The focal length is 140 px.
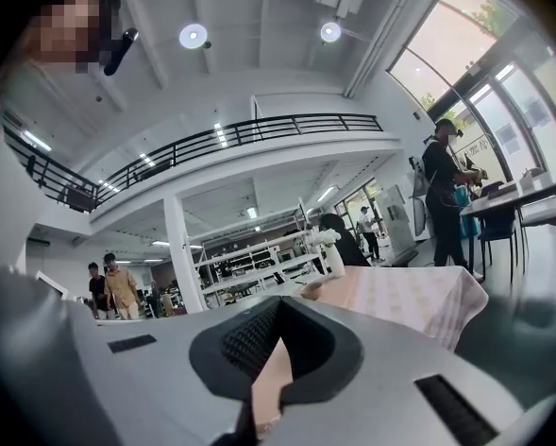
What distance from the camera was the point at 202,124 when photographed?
4350 mm

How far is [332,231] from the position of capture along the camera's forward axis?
724 millimetres

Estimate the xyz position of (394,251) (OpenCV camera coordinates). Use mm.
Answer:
(3457, 845, 3474)

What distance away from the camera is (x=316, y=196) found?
4767 millimetres

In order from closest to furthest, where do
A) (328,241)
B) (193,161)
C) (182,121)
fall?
(328,241)
(193,161)
(182,121)

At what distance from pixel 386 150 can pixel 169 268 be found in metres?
8.768

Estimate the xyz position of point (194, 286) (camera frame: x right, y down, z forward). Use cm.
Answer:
(-124.0, 93.7, 185.1)

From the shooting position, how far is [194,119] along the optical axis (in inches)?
159.36

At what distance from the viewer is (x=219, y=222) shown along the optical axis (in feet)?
15.225

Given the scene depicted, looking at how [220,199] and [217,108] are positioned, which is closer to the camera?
[220,199]

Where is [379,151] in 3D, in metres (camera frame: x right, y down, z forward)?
(2.298, -1.643, 2.627)

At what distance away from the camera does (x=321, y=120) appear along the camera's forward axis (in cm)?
280.8

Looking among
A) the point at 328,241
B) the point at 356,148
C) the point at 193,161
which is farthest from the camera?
the point at 356,148

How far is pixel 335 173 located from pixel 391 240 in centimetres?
258.6

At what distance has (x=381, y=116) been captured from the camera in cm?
285.6

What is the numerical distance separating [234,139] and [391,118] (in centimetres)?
394.2

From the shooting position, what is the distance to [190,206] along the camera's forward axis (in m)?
3.102

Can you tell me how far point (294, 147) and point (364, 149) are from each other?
1.513 metres

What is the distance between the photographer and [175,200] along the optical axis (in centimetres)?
203.8

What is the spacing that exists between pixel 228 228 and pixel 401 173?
13.970 ft

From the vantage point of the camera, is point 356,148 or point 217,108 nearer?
point 356,148

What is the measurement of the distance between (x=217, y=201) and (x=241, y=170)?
1504 mm
